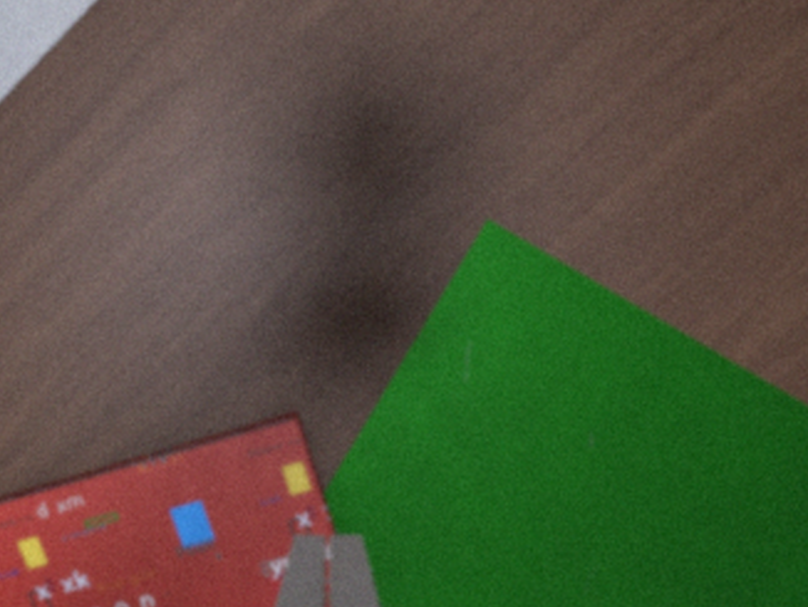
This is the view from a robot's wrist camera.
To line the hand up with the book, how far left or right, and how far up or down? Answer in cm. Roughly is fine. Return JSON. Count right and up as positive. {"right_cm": -8, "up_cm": -9}
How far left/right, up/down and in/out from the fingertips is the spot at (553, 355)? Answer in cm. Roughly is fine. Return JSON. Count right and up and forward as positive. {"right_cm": 9, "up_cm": 0, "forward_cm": 16}
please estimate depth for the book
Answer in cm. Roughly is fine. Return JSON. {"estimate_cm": 28}
